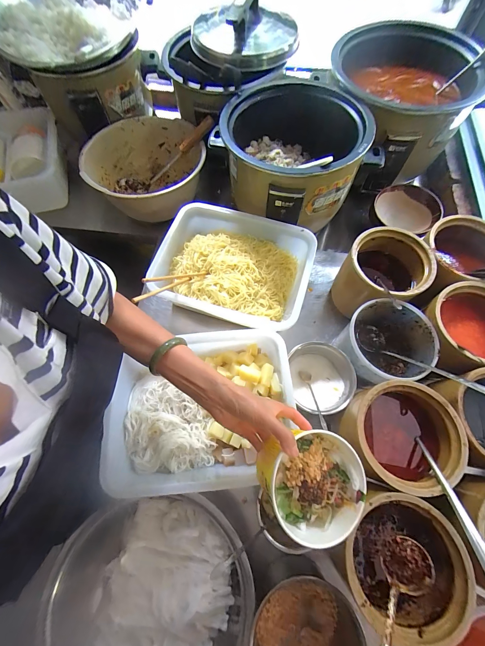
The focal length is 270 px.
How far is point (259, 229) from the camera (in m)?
0.57
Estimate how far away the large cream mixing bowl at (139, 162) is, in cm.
73.8
